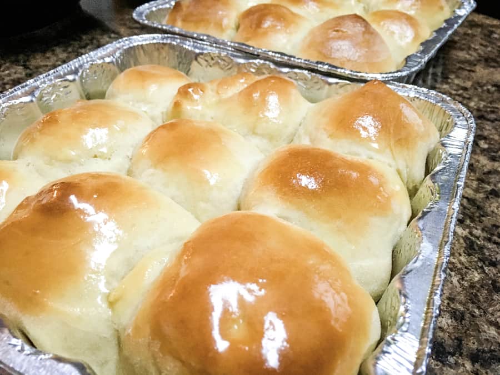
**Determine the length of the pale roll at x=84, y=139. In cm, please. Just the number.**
7.0

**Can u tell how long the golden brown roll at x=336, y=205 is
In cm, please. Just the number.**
6.7

